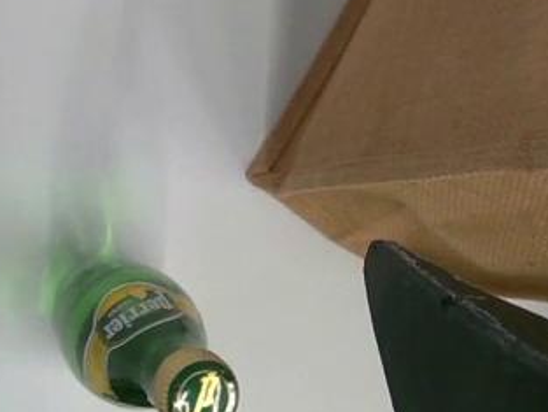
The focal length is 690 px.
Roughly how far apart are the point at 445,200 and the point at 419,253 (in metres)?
0.10

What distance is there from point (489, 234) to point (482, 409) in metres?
0.28

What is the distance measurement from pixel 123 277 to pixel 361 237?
0.18 meters

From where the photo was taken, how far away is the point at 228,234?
0.43m

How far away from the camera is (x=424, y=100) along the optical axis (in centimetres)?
31.5

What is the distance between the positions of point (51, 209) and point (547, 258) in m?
0.27

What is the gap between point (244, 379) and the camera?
0.44m

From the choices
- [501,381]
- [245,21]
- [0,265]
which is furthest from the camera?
[245,21]

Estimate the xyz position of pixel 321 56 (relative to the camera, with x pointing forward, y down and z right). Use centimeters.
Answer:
(45.6, -9.8, 3.0)

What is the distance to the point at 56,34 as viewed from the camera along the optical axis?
0.39m

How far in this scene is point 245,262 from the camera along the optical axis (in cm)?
43.8

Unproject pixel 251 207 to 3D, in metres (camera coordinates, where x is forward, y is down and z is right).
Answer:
(0.439, 0.001, -0.015)

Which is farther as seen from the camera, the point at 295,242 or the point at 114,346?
the point at 295,242

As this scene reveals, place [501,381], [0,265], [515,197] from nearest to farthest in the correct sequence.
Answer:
[501,381]
[515,197]
[0,265]

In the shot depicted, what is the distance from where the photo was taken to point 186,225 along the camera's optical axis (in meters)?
0.42

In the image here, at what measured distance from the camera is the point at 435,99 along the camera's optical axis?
12.17 inches

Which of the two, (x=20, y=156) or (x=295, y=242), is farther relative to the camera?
(x=295, y=242)

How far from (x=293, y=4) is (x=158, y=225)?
0.561 ft

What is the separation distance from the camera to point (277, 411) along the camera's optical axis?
0.45 meters

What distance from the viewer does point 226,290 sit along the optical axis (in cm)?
43.2

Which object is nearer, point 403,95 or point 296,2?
point 403,95

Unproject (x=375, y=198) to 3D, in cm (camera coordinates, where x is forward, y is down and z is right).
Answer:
(40.6, -0.4, 5.7)

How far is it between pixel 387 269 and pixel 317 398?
1.109 ft
